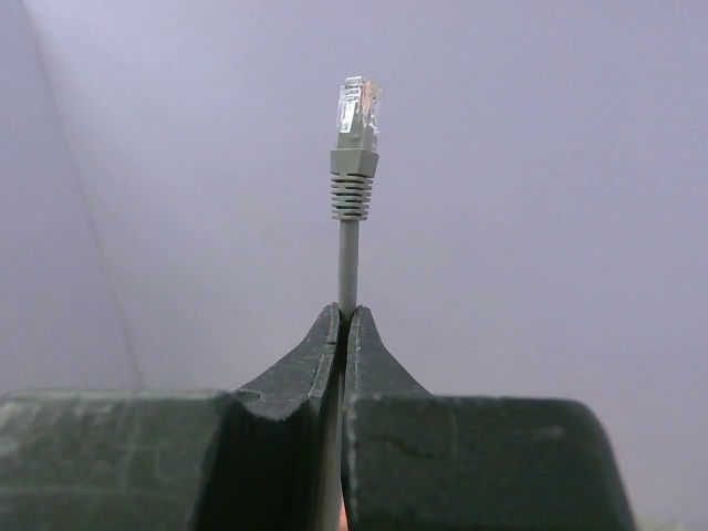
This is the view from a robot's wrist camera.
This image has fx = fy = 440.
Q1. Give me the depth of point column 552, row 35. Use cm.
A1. 50.9 centimeters

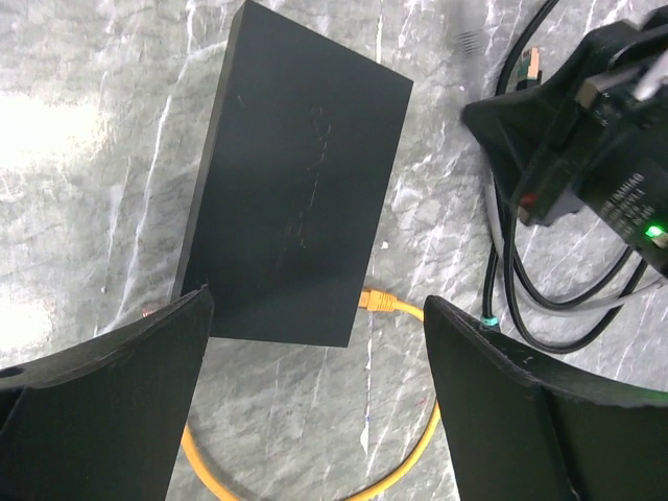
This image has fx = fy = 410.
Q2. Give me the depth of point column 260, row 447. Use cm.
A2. 25.4 centimeters

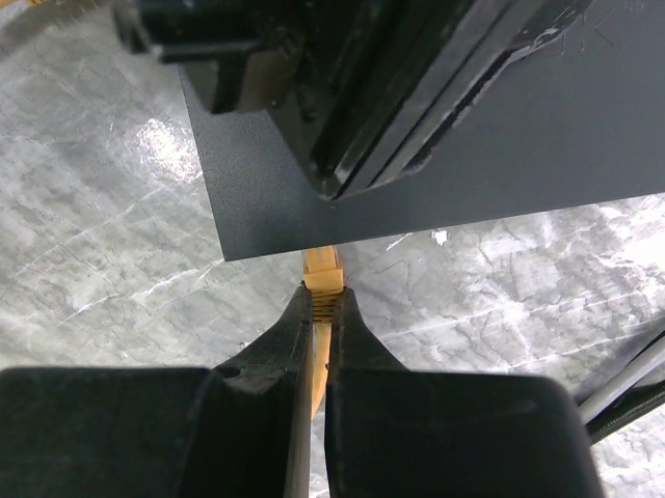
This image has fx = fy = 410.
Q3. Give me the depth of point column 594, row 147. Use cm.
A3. 12.5 centimeters

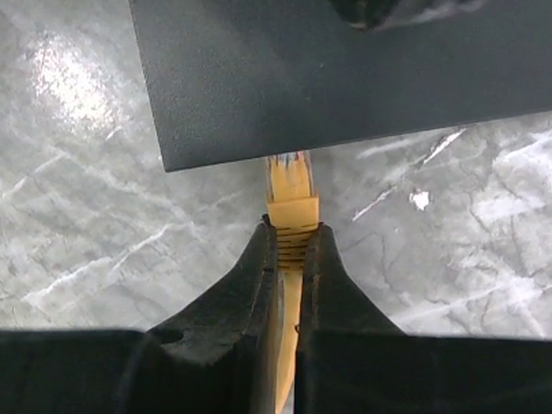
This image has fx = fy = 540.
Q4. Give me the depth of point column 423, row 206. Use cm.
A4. 15.4 centimeters

